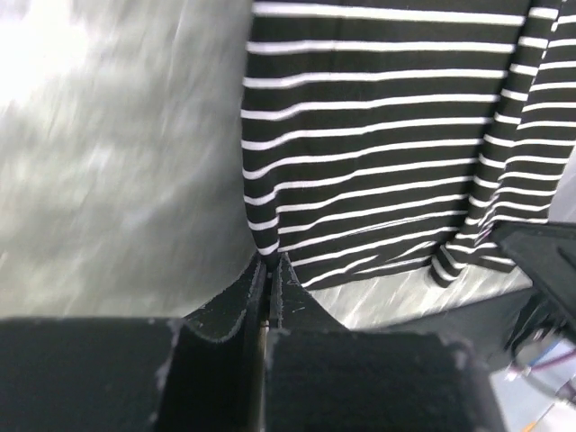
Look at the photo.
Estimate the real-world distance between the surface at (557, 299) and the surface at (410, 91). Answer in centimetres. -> 16.0 cm
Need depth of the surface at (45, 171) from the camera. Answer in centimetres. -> 10.3 cm
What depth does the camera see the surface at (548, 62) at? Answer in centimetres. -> 15.8 cm
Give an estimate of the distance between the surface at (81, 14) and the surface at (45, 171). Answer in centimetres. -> 4.5 cm
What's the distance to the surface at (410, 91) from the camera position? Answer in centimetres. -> 13.9 cm
